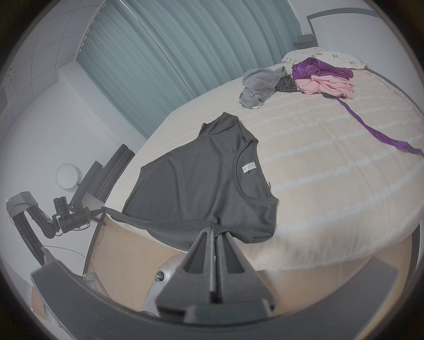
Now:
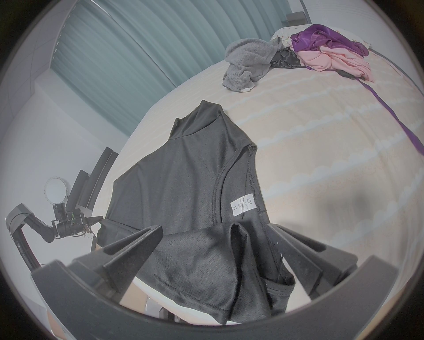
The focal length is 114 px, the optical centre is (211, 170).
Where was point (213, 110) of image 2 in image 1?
[232, 120]
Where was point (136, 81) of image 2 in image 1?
[159, 87]
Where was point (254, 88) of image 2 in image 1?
[261, 107]
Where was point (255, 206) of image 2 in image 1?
[255, 167]
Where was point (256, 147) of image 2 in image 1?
[257, 140]
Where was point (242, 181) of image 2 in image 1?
[249, 157]
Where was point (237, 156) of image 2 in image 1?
[246, 145]
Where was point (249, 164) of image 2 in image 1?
[253, 149]
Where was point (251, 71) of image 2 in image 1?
[260, 94]
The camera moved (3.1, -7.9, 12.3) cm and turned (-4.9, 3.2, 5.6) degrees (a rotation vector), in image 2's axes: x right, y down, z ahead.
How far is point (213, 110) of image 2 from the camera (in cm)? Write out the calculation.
Same point in image 1: (232, 120)
Lens distortion: small
Without the rotation = (232, 120) rotated by (4.9, -3.2, -5.6) degrees = (221, 107)
Parallax in x = 221 - 213 = 8 px, too small to triangulate
Depth by eye: about 26.1 cm
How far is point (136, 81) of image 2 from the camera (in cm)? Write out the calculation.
Same point in image 1: (159, 87)
Lens distortion: too large to triangulate
Depth by eye: about 117.3 cm
